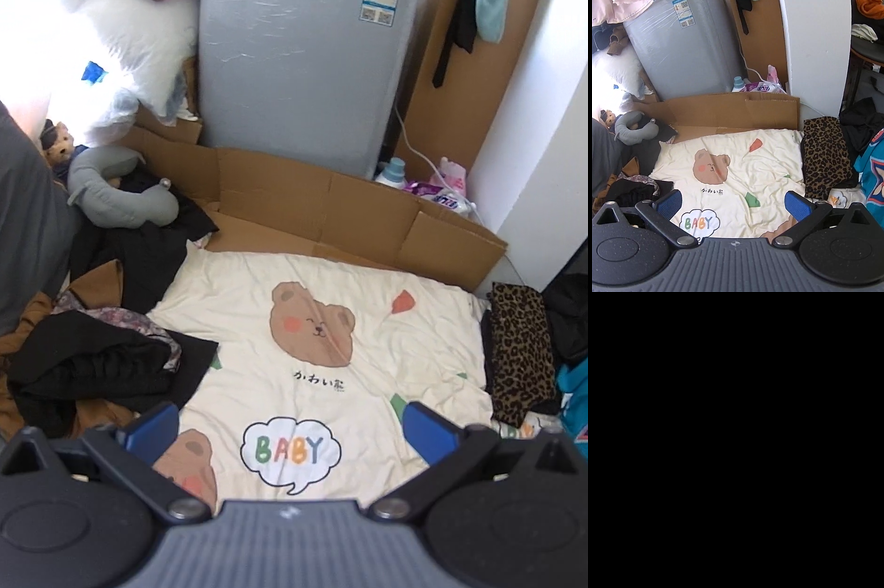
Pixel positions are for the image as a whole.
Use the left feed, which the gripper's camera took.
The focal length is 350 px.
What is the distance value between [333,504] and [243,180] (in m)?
0.874

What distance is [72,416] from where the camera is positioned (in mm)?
516

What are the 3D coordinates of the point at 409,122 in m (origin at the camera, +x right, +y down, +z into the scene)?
(0.335, -0.504, 0.880)

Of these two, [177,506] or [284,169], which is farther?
[284,169]

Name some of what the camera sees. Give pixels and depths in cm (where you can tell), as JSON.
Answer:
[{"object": "white wall", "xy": [566, 134]}, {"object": "cream bear-print blanket", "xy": [320, 368], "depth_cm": 67.9}, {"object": "folded leopard-print garment", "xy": [519, 349], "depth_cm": 67.3}, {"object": "grey neck pillow", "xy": [113, 193], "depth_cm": 66.2}, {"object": "grey appliance", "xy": [294, 72], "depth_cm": 64.2}]

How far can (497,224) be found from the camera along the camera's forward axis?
2.353ft

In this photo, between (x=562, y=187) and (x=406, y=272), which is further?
(x=406, y=272)

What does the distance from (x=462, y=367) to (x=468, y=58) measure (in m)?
0.793

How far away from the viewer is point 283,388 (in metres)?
0.644

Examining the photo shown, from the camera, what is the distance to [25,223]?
0.539 metres

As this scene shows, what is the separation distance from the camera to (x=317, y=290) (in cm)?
80.6

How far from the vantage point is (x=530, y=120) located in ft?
1.906

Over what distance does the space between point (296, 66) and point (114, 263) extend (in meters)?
0.573

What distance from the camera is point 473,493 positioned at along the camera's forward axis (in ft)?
0.182

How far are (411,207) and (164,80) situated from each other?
0.640m

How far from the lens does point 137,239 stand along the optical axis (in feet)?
2.291

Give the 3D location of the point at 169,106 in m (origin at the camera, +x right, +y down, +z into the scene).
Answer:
(-0.286, -0.441, 0.684)

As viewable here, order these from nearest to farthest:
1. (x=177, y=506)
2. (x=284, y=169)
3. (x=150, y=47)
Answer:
1. (x=177, y=506)
2. (x=150, y=47)
3. (x=284, y=169)
